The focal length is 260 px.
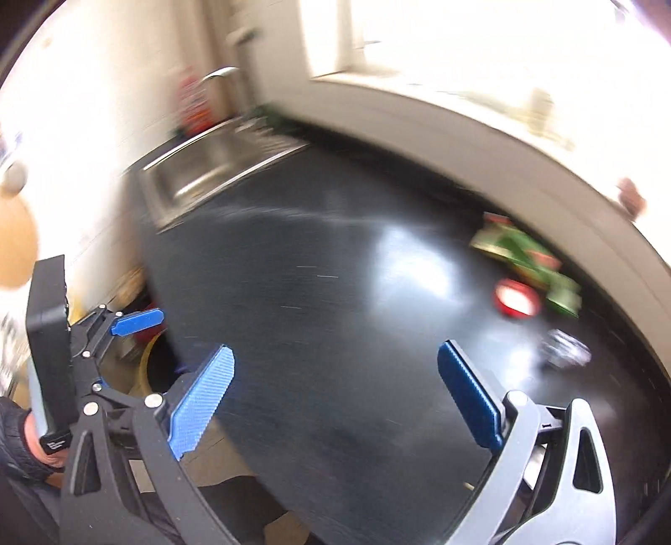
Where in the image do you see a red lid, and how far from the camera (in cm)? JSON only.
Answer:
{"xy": [517, 298], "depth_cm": 30.7}

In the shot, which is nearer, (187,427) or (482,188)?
(187,427)

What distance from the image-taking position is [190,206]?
0.476 meters

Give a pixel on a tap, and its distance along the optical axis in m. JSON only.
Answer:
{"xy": [225, 71], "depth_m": 0.646}

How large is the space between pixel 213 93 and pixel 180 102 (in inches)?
5.39

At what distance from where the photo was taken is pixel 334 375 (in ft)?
0.927

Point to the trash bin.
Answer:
(145, 361)

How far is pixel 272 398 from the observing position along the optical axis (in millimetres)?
269

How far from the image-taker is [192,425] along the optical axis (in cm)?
7.0

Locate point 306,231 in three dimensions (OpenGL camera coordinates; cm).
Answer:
(-5.0, 7.0, -41.4)

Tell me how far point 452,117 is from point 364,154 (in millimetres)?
234

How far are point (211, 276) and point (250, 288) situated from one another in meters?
0.077

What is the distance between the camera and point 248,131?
0.651m

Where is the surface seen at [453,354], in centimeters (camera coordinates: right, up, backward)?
(5.0, -3.4, -9.9)

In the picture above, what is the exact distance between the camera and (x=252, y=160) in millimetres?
576

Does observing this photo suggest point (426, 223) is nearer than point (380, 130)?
Yes

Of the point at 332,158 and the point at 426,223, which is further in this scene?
the point at 332,158

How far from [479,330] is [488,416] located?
269mm

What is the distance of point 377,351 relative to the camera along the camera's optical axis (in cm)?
29.5

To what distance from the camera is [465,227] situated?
0.400 meters

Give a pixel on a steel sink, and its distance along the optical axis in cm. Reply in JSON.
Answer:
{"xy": [201, 172], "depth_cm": 82.3}
